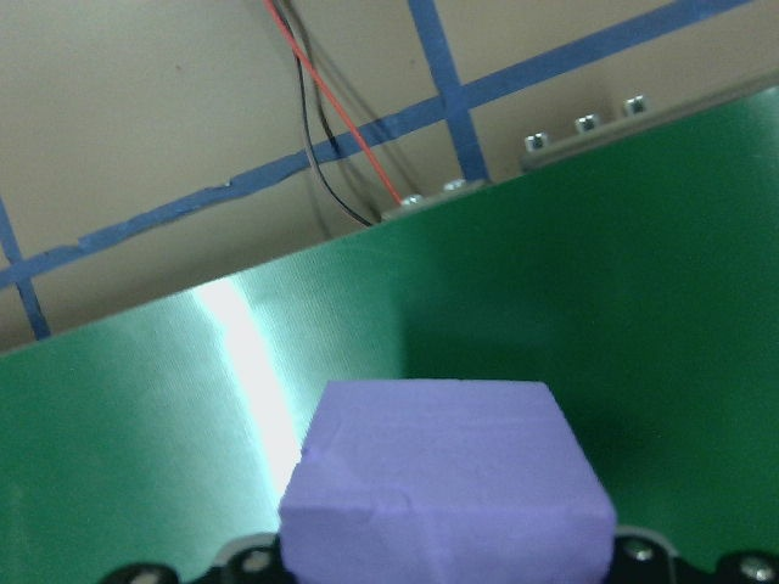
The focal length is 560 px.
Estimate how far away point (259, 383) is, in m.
0.199
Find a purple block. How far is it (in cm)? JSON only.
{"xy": [429, 481], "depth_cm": 11.7}
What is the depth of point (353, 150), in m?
0.247
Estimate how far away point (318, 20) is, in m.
0.242
